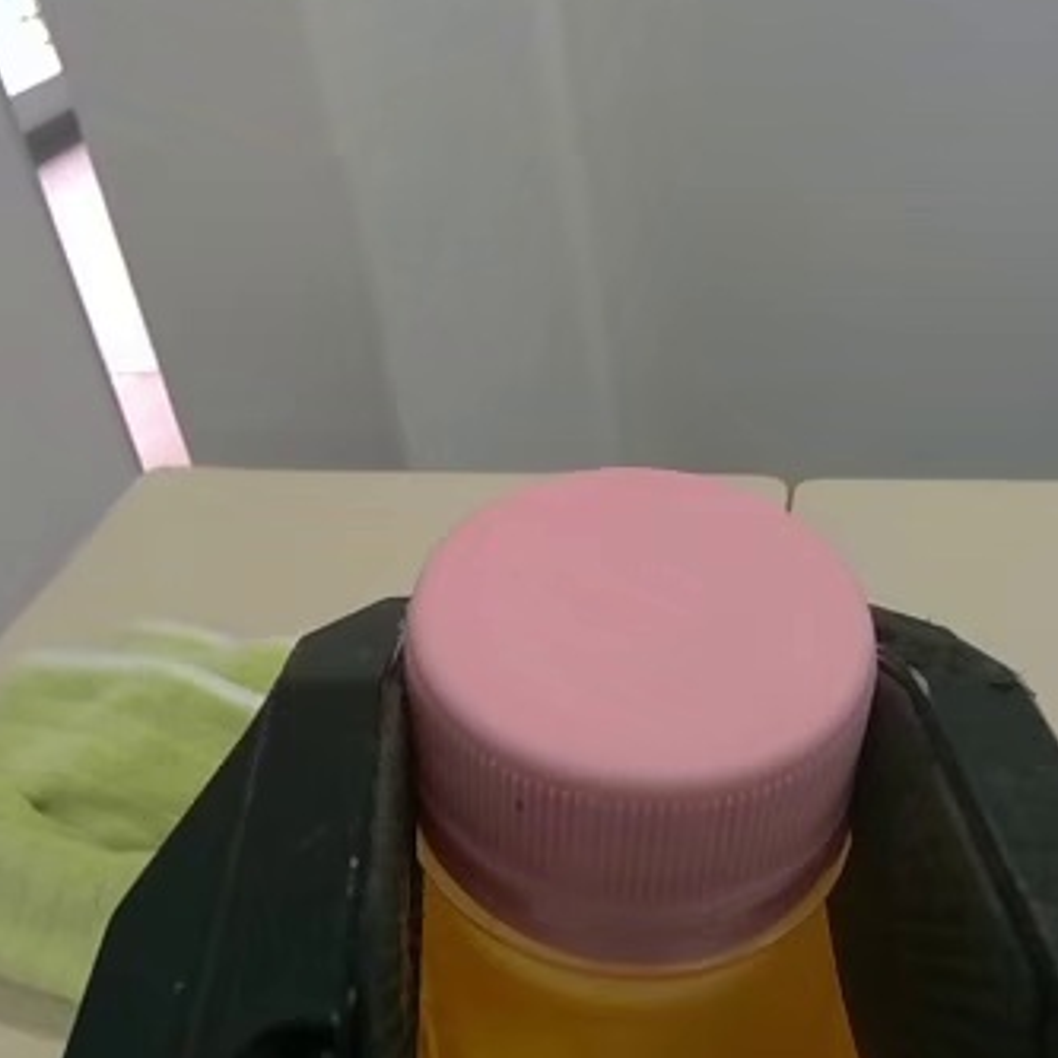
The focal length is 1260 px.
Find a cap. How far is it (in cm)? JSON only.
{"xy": [637, 646], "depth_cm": 8.0}
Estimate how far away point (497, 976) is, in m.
0.083
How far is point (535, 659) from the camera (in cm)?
7.9
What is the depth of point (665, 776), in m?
0.072
